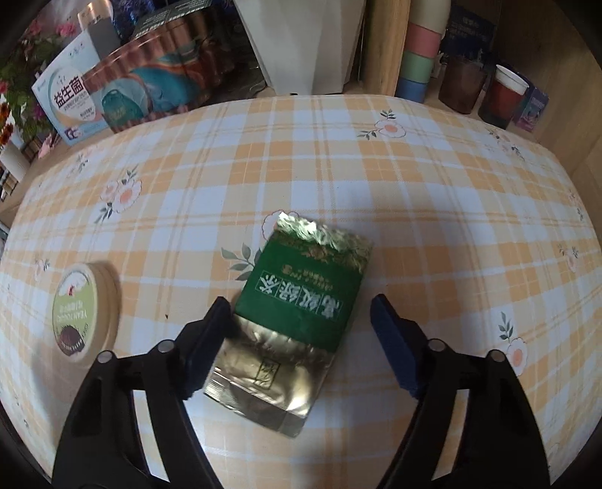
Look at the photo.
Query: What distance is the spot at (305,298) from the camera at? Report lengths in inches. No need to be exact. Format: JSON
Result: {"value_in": 4}
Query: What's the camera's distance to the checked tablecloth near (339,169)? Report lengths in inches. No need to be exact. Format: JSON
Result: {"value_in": 7}
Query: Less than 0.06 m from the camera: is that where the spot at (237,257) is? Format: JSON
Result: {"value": false}
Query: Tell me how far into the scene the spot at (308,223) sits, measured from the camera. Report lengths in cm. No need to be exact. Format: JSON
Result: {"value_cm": 13}
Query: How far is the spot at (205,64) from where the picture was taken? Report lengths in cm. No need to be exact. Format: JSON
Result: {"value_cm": 24}
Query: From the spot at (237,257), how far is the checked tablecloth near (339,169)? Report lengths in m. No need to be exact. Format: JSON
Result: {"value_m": 0.10}
